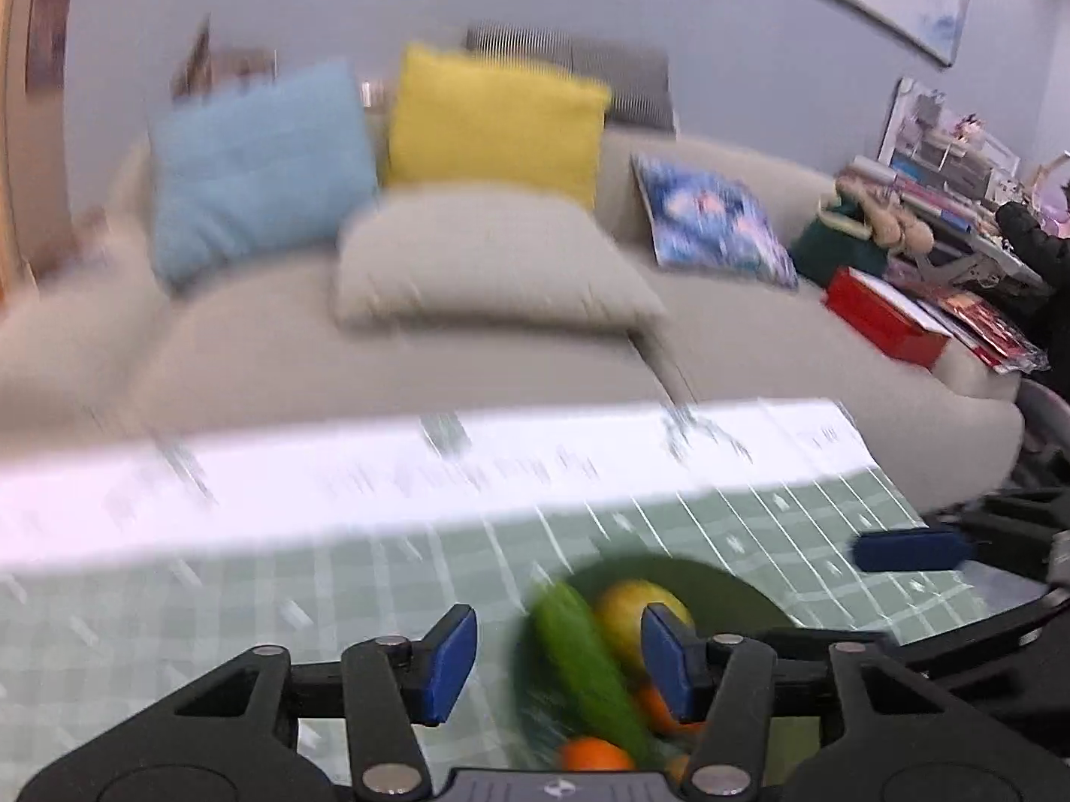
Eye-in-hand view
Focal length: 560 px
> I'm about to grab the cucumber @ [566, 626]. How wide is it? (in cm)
about 3.2 cm
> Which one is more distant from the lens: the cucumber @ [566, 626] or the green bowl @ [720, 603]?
the green bowl
